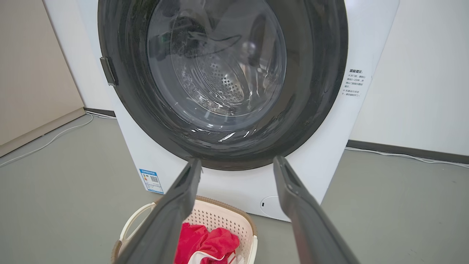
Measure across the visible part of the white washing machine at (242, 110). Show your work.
Physical size ~ 59.2 cm
Edge pixels: (114, 110), (359, 110)
Size in the image = 359 - 114 = 245 px
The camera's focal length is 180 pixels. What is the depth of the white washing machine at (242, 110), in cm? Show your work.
Depth = focal length * physical size / size in the image = 180 * 59.2 / 245 = 43.5 cm
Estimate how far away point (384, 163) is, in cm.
79.5
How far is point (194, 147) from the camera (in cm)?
46.1
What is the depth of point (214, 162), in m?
0.466
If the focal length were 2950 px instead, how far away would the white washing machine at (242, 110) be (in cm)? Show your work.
Depth = focal length * physical size / size in the image = 2950 * 59.2 / 245 = 712.8 cm
